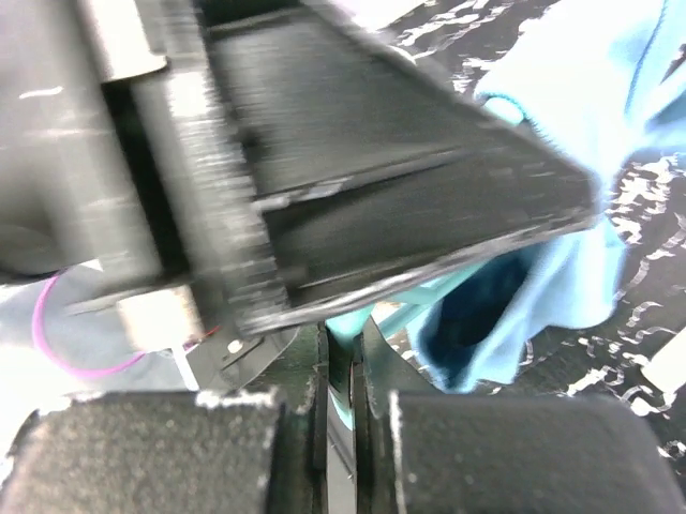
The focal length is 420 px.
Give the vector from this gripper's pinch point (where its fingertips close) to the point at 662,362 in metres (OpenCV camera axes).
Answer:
(0.318, 0.082, 0.267)

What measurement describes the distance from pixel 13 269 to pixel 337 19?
0.266 ft

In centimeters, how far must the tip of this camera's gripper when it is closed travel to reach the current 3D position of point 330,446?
38.7

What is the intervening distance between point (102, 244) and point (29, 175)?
0.019 metres

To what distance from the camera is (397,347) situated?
1.632 feet

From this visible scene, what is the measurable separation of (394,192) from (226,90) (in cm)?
3.5

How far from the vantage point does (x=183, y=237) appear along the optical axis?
71mm

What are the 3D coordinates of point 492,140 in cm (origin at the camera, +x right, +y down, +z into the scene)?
(2.9, -2.4, 8.5)

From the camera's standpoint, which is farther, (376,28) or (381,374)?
(376,28)

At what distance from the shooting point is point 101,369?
0.592 m

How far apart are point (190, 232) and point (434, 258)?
0.046 m

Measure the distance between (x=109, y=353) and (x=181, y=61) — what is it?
2.101 ft

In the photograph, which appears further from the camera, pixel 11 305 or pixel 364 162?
pixel 11 305

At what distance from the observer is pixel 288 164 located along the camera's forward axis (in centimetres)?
7.6

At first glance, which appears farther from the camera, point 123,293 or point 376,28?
point 376,28

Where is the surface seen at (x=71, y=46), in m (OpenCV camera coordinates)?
(-0.041, -0.032, 0.061)

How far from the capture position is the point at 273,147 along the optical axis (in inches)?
2.96

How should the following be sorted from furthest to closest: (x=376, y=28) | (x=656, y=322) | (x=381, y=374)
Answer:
(x=376, y=28)
(x=656, y=322)
(x=381, y=374)

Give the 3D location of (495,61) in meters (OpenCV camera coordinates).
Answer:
(0.213, -0.288, 0.598)

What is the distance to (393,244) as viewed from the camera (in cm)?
8.3

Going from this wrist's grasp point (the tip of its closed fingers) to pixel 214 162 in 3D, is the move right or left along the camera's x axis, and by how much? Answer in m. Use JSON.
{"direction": "left", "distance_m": 0.020}

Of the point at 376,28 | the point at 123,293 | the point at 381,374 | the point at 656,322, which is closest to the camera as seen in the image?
the point at 123,293

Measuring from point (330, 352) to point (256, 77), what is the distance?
7.2cm

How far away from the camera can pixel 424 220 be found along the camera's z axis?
0.275 ft

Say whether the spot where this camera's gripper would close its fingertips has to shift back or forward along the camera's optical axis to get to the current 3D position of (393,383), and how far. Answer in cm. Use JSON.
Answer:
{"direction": "back", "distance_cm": 6.8}

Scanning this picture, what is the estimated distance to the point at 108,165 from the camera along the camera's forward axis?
62mm

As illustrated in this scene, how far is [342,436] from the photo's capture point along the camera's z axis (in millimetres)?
485
